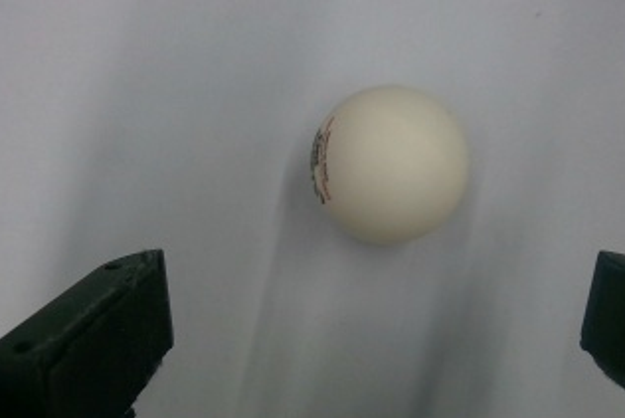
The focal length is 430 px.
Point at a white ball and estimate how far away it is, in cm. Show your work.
Location: (388, 163)
Endpoints: (335, 109), (444, 218)
Size in pixels = √((444 - 335)² + (218 - 109)²) = 154 px
Real size ≈ 3.7 cm
Distance = focal length · real size / size in pixels = 430 · 3.7 / 154 = 10.3 cm
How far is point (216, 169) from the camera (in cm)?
13.9
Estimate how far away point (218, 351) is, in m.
0.135
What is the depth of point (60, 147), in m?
0.145
